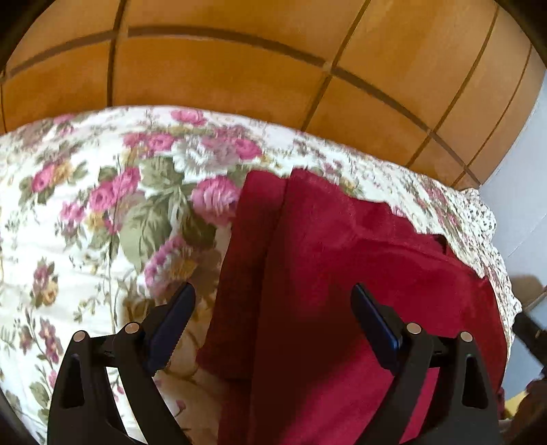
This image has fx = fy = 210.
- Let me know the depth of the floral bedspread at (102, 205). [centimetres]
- About 14.0 centimetres
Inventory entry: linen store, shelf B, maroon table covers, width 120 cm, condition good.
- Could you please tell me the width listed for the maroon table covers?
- 120 cm
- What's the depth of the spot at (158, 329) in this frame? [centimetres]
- About 6.6 centimetres
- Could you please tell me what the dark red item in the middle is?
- A piece of cloth
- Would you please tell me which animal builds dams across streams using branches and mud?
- The beaver
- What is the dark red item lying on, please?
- A floral-patterned cover
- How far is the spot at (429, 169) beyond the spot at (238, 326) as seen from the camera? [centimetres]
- About 46.7 centimetres
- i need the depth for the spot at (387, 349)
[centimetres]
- About 6.5 centimetres
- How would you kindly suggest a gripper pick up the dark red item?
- Gently pinch a raised fold
